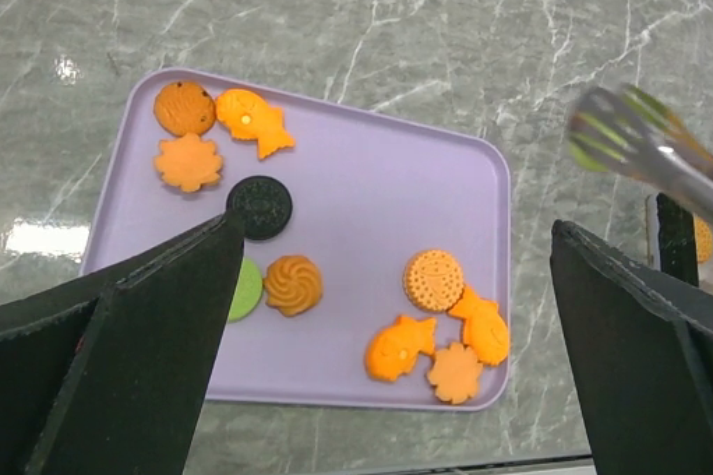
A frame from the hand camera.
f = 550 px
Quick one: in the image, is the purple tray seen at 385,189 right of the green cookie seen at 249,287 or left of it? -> right
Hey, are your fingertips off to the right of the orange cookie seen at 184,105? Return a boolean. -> true
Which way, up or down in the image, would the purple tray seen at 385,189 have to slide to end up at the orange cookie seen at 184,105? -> up
